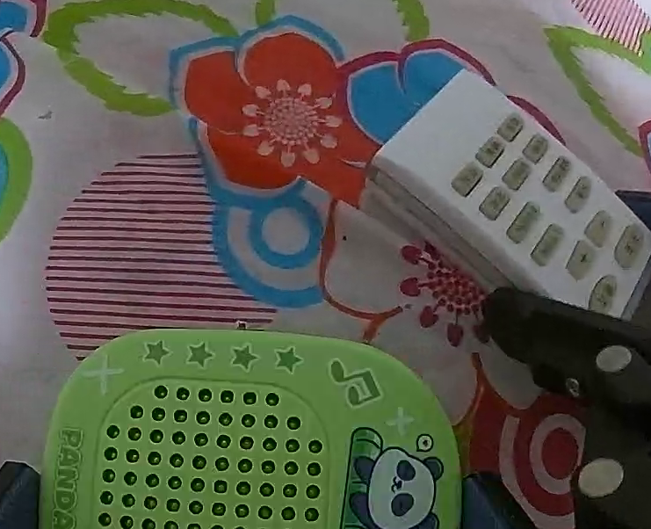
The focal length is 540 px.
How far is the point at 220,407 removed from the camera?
0.354 feet

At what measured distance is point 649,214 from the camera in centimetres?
13.3

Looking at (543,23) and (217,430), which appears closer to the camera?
(217,430)

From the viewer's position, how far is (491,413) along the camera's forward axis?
12.7 centimetres

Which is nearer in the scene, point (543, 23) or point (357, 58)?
point (357, 58)

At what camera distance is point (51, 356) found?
116 millimetres

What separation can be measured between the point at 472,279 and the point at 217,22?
4.39 inches

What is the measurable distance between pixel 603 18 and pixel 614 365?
18.2 cm

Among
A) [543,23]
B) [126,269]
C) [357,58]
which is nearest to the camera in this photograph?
[126,269]

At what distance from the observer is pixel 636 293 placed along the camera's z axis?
12.5 cm

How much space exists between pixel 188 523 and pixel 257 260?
0.07 metres

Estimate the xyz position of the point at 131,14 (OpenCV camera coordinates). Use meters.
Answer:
(-0.061, -0.085, 0.159)

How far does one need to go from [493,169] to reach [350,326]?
53mm

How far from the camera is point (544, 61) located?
0.18 meters

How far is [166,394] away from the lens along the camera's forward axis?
0.11 m

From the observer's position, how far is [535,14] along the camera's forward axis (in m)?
0.19

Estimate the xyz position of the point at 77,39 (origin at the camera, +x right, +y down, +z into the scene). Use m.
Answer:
(-0.077, -0.076, 0.152)

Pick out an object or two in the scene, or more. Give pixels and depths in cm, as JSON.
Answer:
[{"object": "remote", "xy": [513, 181], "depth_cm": 12.9}, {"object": "flowered tablecloth", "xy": [63, 76], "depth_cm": 14.6}, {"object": "green perforated panda case", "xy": [240, 497], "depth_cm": 10.1}]
